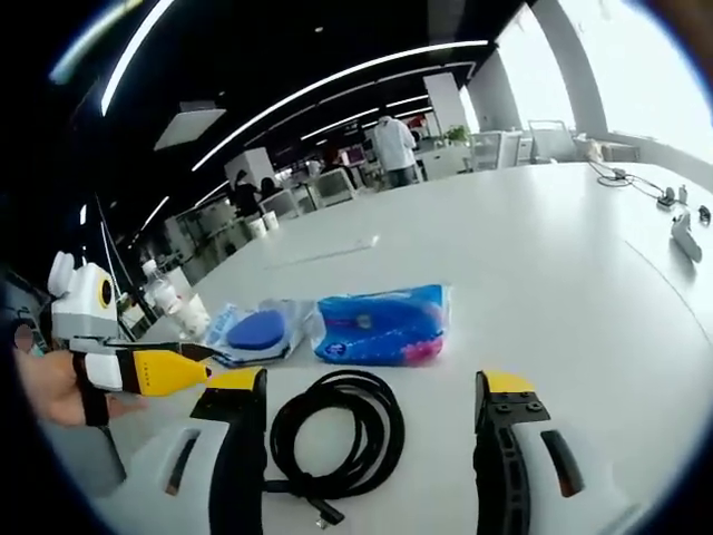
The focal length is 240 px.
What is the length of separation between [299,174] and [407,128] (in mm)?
1877

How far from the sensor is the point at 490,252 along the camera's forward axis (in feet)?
1.000

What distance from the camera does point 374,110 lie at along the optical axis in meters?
4.749

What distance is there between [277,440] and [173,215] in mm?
6254

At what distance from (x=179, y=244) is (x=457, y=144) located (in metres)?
6.053

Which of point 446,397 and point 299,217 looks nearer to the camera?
point 446,397

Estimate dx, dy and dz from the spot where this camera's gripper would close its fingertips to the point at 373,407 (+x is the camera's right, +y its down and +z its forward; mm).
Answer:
(-7, 52, 34)

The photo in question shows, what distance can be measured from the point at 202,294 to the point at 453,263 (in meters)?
0.697

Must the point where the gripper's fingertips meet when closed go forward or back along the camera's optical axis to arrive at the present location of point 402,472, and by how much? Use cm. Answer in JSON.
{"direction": "back", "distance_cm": 1.8}

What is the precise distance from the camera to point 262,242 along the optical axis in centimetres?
91.0

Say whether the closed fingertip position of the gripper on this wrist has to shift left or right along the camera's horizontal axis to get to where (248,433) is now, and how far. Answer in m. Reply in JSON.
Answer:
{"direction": "left", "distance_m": 0.055}

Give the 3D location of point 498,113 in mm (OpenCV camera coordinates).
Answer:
(2628, -3189, 3415)

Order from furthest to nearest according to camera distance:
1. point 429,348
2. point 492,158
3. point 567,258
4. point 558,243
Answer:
point 492,158, point 558,243, point 567,258, point 429,348

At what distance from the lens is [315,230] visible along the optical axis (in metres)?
0.745

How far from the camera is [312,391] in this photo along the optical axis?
7.26 inches

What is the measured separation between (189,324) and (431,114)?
6.103 meters

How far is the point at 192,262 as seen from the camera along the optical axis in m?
4.300

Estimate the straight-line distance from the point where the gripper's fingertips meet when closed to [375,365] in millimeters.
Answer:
84

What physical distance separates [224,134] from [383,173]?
353.7 centimetres

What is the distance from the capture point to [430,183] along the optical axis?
2.919ft

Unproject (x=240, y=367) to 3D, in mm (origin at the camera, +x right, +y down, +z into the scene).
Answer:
(-165, 124, 252)

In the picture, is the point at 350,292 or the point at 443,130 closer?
the point at 350,292

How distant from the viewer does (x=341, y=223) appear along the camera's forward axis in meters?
0.718

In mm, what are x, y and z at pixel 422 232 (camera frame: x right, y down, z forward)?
(106, -75, 448)

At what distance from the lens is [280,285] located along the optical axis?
44.2 centimetres

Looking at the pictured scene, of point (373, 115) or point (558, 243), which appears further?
point (373, 115)

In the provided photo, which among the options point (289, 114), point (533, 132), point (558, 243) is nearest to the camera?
point (558, 243)
